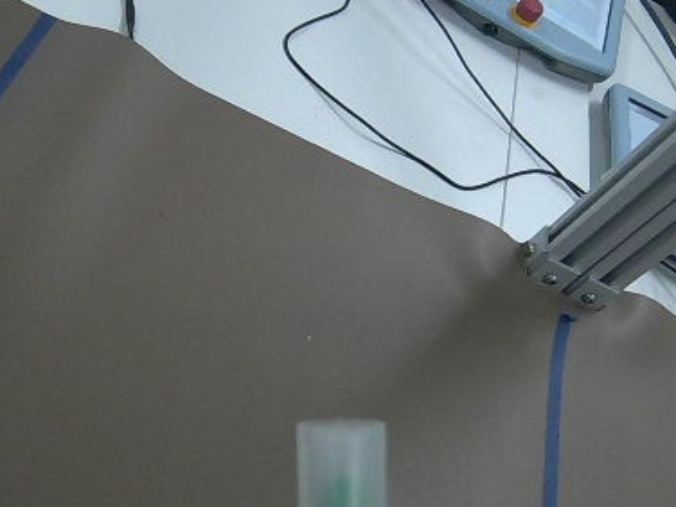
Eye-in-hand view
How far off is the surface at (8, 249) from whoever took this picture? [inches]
Approximately 17 inches.
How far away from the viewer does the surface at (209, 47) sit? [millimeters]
Approximately 756 millimeters.
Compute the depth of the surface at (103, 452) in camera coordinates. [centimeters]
Approximately 40 centimeters.
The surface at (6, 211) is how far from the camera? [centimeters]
Approximately 45 centimeters.
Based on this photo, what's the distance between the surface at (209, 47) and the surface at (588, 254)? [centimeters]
Approximately 39 centimeters.
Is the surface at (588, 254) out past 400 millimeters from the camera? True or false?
True.
